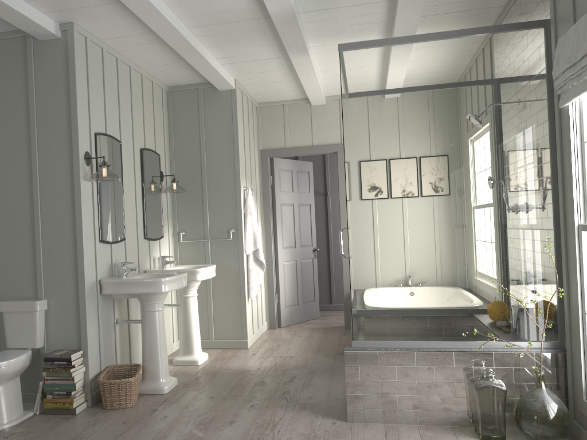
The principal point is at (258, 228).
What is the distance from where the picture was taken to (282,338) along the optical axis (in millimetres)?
5618

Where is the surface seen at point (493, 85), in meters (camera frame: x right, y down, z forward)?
(1.39, -0.84, 2.99)

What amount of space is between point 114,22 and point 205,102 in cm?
169

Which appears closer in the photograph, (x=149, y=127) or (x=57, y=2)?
(x=57, y=2)

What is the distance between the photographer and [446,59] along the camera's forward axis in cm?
305

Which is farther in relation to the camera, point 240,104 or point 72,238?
point 240,104

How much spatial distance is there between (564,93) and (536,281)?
1.06 meters

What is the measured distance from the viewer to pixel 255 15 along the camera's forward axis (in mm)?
3684

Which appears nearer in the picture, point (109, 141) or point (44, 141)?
point (44, 141)

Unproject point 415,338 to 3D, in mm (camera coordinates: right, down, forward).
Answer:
(964, 675, 3095)

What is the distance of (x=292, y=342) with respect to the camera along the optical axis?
540 cm

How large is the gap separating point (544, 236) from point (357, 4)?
1.99m

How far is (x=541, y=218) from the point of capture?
294 cm

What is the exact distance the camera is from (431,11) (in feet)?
12.3

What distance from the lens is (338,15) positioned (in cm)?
375

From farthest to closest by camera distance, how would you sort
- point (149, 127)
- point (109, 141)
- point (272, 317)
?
point (272, 317) → point (149, 127) → point (109, 141)

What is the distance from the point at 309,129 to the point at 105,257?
124 inches

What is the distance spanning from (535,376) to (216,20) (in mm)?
3165

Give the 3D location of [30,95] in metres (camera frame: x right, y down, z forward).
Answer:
(-1.68, -0.98, 3.74)

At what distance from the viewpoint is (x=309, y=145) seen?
20.0ft

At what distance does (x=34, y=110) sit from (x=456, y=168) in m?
2.97

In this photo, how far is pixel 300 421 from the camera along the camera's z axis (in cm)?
319

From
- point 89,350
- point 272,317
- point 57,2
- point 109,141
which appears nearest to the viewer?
point 57,2
